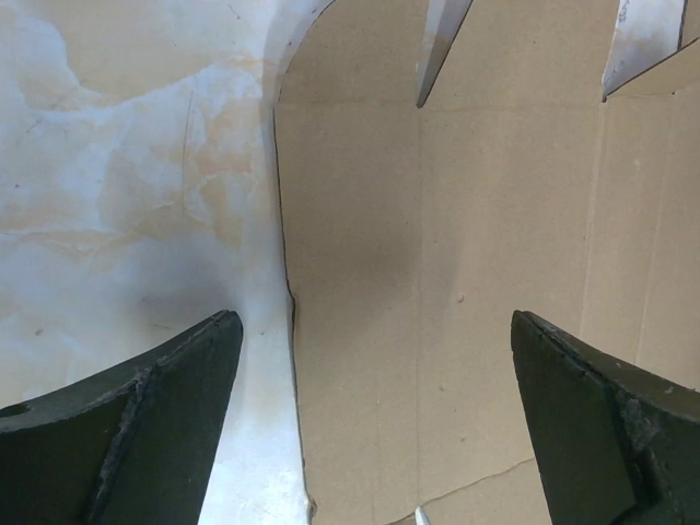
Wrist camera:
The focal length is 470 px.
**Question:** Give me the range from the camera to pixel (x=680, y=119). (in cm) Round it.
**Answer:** Approximately 22 centimetres

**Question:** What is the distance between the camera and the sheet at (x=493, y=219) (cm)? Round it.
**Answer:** Approximately 19 centimetres

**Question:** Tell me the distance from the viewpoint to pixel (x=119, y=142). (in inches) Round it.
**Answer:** Approximately 5 inches

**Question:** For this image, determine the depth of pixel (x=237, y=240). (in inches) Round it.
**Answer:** Approximately 6 inches

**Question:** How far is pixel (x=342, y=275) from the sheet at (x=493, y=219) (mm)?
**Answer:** Approximately 67 millimetres

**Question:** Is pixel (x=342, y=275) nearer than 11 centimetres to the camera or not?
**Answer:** No

